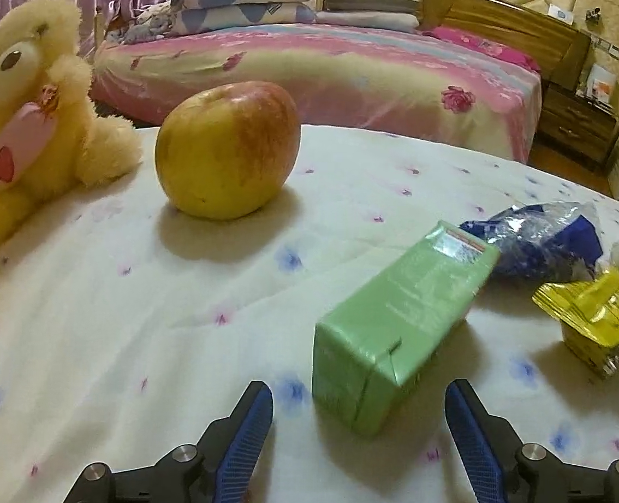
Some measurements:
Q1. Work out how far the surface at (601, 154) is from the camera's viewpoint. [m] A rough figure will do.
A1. 1.52 metres

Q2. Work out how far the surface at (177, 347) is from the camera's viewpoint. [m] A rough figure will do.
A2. 0.15 metres

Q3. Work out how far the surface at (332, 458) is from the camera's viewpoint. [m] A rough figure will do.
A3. 0.12 metres

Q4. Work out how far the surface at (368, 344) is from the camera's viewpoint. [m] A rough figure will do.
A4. 0.10 metres

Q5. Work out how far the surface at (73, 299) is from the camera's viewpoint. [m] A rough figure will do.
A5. 0.17 metres

